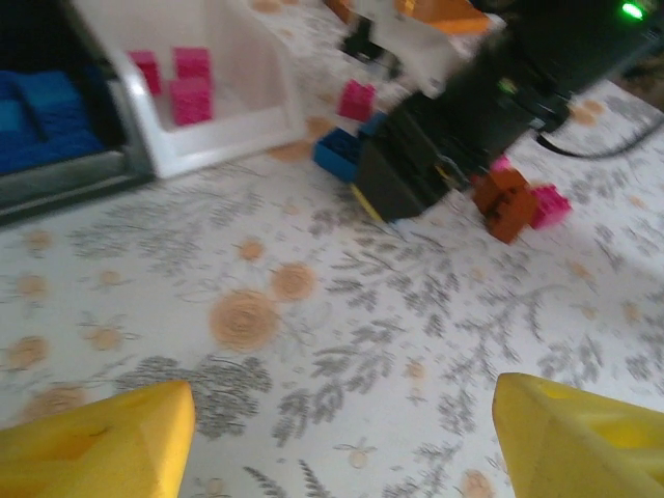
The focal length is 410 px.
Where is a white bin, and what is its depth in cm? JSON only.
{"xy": [256, 118], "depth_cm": 30.3}
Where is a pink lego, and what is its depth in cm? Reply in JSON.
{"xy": [356, 106], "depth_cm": 38.7}
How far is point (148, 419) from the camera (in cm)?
7.4
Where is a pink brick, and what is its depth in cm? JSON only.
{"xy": [554, 208], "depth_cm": 33.3}
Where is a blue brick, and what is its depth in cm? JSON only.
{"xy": [337, 150], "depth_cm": 33.1}
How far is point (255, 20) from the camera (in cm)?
32.2
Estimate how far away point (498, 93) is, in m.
0.21
